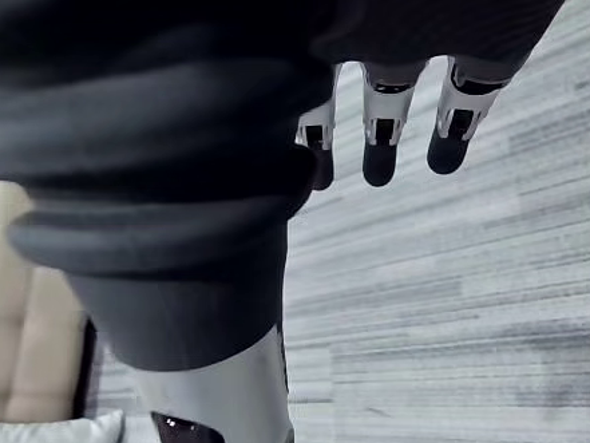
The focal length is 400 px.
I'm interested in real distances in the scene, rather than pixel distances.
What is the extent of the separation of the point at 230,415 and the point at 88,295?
3.0 cm

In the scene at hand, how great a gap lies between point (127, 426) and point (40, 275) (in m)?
0.510

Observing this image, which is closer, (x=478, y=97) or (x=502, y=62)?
(x=502, y=62)

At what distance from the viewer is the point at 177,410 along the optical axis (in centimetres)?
6.4

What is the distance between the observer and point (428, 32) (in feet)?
0.272

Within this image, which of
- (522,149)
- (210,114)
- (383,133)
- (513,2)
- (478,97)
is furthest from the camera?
(522,149)

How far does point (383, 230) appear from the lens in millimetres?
757

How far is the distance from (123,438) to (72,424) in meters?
0.131

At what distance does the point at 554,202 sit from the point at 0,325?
1300mm

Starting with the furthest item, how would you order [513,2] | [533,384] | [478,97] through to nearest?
[533,384]
[478,97]
[513,2]

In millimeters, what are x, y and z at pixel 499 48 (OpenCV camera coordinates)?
(46, -39, 93)

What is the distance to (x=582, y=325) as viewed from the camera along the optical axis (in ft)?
1.664

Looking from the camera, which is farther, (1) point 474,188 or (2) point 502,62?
(1) point 474,188

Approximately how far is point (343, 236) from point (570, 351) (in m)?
0.436

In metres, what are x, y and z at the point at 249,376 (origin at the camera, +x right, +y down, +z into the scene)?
(-0.008, 0.026, 0.067)

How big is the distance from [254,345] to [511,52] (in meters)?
0.087

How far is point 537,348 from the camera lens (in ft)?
1.736

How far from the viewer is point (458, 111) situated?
0.492 ft

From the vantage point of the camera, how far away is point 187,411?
0.064 meters

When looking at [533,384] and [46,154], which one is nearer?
[46,154]

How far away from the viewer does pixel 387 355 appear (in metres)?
0.666

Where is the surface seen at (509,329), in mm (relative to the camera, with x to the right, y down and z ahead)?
(312, 157, 559)

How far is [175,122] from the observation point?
0.051 meters
